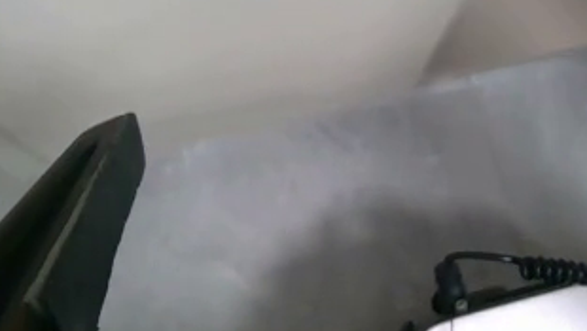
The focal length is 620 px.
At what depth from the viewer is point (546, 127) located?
849 millimetres

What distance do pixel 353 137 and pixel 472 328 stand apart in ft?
1.18

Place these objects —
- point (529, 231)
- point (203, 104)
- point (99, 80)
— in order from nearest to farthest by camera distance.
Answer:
1. point (99, 80)
2. point (203, 104)
3. point (529, 231)

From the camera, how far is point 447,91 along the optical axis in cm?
86.1

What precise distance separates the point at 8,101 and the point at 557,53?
637mm

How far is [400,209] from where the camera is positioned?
2.697 feet

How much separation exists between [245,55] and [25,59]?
0.535 ft

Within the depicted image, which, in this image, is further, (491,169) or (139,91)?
(491,169)

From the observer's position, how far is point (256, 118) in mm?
669

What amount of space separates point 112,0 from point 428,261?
56.2cm

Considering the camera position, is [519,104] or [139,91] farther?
[519,104]

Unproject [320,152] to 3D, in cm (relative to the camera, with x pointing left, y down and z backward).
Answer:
(-3.9, -1.9, -83.8)

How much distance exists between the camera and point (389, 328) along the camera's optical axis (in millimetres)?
788

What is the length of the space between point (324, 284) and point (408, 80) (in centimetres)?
29.7

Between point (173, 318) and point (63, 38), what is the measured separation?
18.47 inches

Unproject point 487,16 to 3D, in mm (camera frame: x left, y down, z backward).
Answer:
(-247, -191, -764)

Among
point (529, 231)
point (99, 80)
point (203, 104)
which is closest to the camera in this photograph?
point (99, 80)

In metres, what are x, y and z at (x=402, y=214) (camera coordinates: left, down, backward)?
(-0.147, 0.065, -0.821)

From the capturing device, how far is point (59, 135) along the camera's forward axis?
1.934 ft

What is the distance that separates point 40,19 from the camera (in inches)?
15.10

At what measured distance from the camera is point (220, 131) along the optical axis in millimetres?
688

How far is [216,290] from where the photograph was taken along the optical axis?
79.9cm

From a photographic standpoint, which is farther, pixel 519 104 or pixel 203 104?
pixel 519 104
